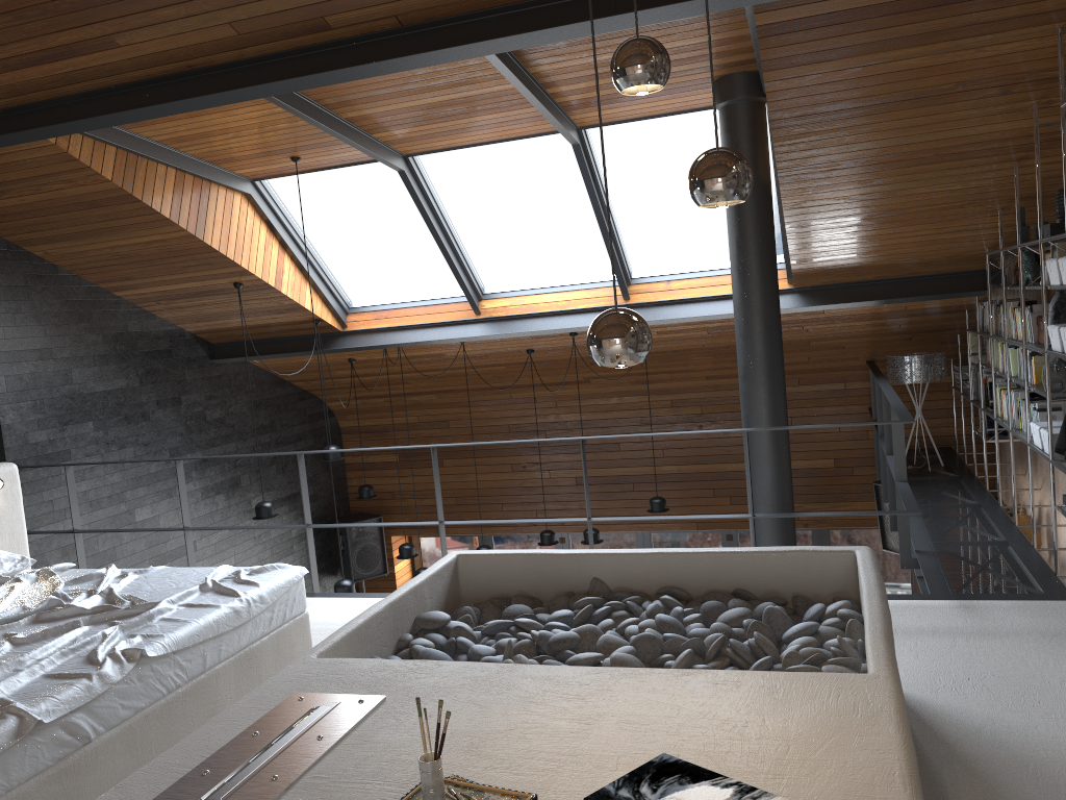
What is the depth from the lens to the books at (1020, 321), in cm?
599.5
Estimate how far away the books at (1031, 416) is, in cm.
574.1
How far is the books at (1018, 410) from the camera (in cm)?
592.8
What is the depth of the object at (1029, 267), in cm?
543.6
